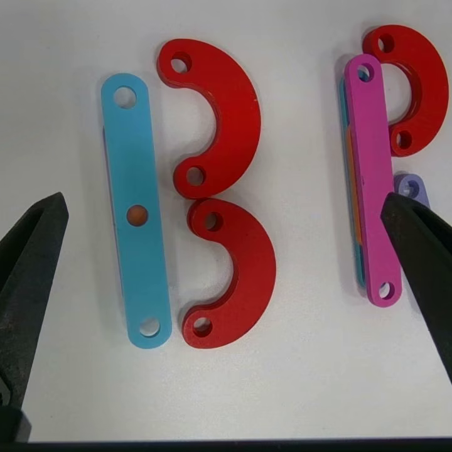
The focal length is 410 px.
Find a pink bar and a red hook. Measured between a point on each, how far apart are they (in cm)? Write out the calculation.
Pink bar: pixel (363, 91), depth ~ 20.2 cm
Red hook: pixel (213, 76), depth ~ 18.5 cm
Offset across the image ~ 7.6 cm
Depth offset = 20.2 - 18.5 = 1.7 cm
Total distance = sqrt(offset across the image**2 + depth offset**2) = sqrt(7.6**2 + 1.7**2) = 7.8 cm
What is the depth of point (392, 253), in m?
0.21
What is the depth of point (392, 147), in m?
0.22
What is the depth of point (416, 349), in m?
0.23
